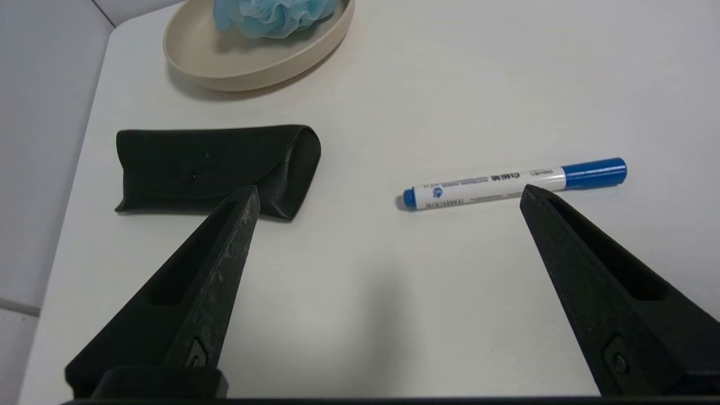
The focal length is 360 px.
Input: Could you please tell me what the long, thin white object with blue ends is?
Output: It is a marker pen with a blue cap.
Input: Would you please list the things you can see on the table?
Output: Dark case, marker, beige dish, blue mesh puff.
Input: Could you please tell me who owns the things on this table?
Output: Can't tell from the photo.
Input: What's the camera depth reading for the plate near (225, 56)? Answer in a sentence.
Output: It's roughly 39.2 cm from the lens.
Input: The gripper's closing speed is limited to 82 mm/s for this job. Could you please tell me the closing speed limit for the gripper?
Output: The gripper's closing speed limit is 82 mm/s.
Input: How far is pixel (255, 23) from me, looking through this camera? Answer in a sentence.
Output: It's 35.4 cm away.
